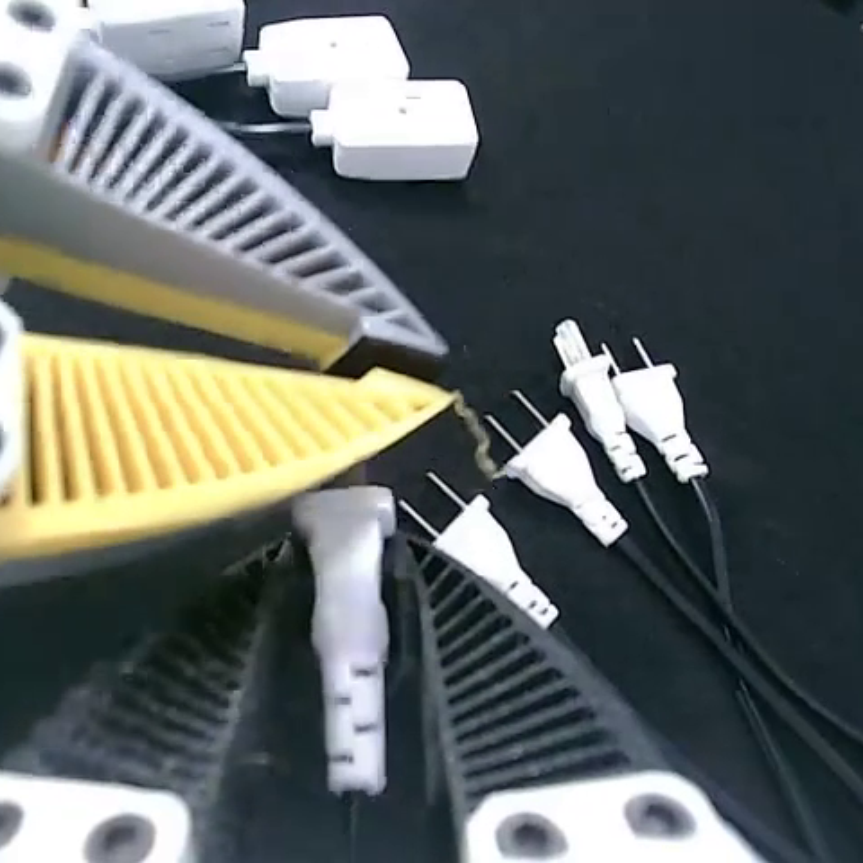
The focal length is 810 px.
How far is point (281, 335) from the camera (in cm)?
11.8
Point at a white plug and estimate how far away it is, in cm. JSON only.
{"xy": [347, 630], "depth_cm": 11.9}
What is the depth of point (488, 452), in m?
0.241
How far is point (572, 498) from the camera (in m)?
0.237
